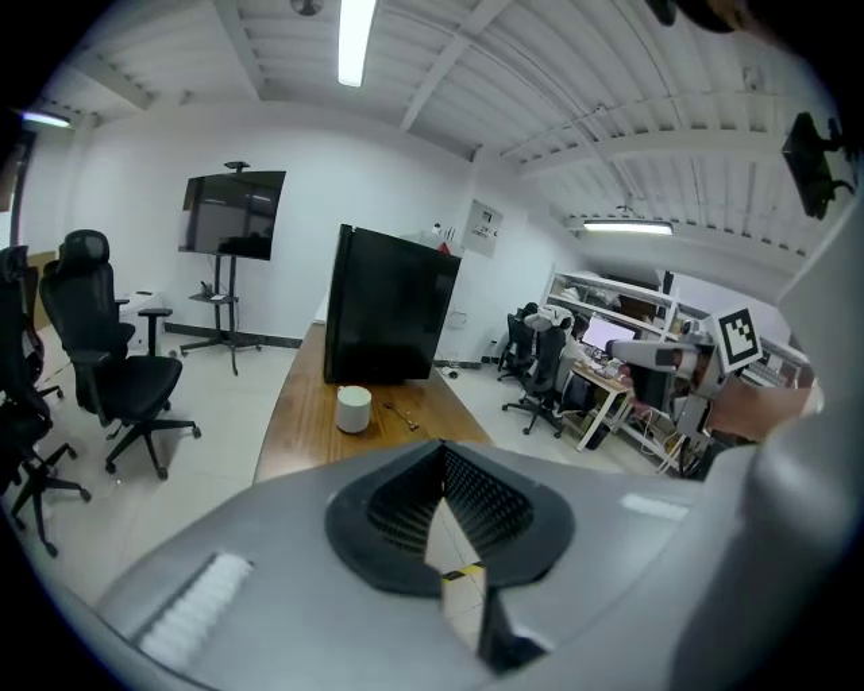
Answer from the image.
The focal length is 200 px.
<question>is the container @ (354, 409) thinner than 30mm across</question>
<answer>No</answer>
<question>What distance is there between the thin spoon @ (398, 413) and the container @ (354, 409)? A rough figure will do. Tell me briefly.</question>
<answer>The distance from the thin spoon @ (398, 413) to the container @ (354, 409) is 182mm.</answer>
